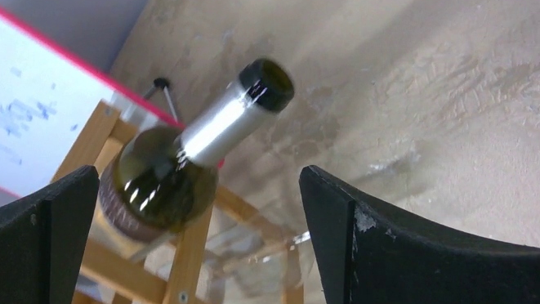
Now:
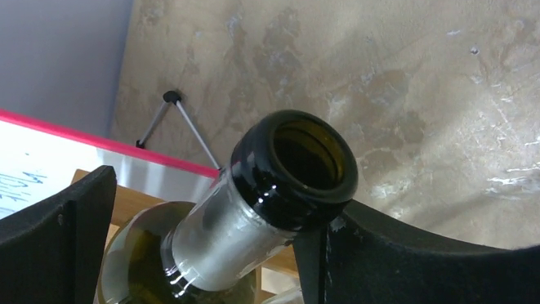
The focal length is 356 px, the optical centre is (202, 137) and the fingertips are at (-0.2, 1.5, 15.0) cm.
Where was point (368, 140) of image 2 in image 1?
[302, 133]
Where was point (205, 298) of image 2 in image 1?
[193, 171]
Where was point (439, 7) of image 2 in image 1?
[359, 52]
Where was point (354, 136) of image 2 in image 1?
[294, 129]
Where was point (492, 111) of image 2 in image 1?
[376, 121]
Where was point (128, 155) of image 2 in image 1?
[135, 103]
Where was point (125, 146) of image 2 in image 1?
[135, 96]
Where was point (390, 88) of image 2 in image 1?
[323, 99]
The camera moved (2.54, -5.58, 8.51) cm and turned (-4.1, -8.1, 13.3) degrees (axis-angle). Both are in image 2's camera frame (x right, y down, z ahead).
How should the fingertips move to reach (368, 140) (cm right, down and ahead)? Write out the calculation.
Same point in image 1: (302, 133)
Lens distortion: small
Corrected for the turn = (302, 133) rotated by (4.1, 8.1, -13.3) degrees = (352, 76)
Parallax in y = 76 - 140 = -64 px
Pixels from centre = 76 - 137 = -61 px
Depth = (focal length * move down - pixels from centre * move ahead) / parallax = (356 * (-5.58) - (-61) * 8.51) / (-64) = (-1986.48 - (-519.11)) / (-64) = -1467.37 / (-64) = 22.9 cm
Right of the camera = (x - centre x) * depth / focal length = (368 - 202) * 22.9 / 356 = 10.7 cm
Down from the camera = (y - centre y) * depth / focal length = (140 - 137) * 22.9 / 356 = 0.2 cm
From the fingertips = (right, down, depth) - fingertips = (10.7, 0.2, 22.9) - (-0.2, 1.5, 15.0) = (10.9, -1.3, 7.9) cm
If I closed now, would that point be between the fingertips? no
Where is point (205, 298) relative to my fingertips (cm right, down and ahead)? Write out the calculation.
Same point in image 1: (193, 171)
Lens distortion: small
Corrected for the turn = (193, 171) rotated by (4.1, 8.1, -13.3) degrees = (248, 141)
Parallax in y = 141 - 298 = -157 px
Pixels from centre = 141 - 137 = 4 px
Depth = (focal length * move down - pixels from centre * move ahead) / parallax = (356 * (-5.58) - 4 * 8.51) / (-157) = (-1986.48 - 34.04) / (-157) = -2020.52 / (-157) = 12.9 cm
Right of the camera = (x - centre x) * depth / focal length = (205 - 202) * 12.9 / 356 = 0.1 cm
Down from the camera = (y - centre y) * depth / focal length = (298 - 137) * 12.9 / 356 = 5.8 cm
From the fingertips = (right, down, depth) - fingertips = (0.1, 5.8, 12.9) - (-0.2, 1.5, 15.0) = (0.3, 4.3, -2.1) cm
If I closed now, would that point be between the fingertips? maybe
